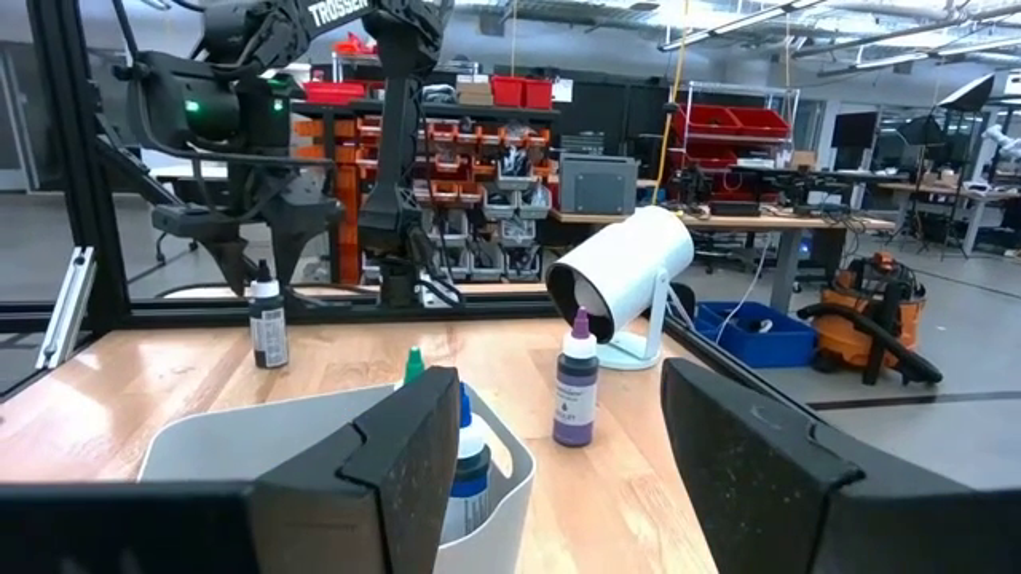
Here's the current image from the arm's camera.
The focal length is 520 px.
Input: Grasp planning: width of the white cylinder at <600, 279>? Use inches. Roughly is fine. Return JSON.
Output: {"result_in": 4}
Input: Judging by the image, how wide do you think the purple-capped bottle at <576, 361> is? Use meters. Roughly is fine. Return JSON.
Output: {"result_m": 0.03}
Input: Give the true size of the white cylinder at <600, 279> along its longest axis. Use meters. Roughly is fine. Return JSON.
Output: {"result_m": 0.18}
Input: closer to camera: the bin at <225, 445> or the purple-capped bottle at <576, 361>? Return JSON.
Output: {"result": "bin"}
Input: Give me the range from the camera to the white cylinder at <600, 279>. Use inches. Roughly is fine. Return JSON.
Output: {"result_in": 22}
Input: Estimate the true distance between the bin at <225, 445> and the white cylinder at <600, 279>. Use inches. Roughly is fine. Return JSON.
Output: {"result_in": 15}
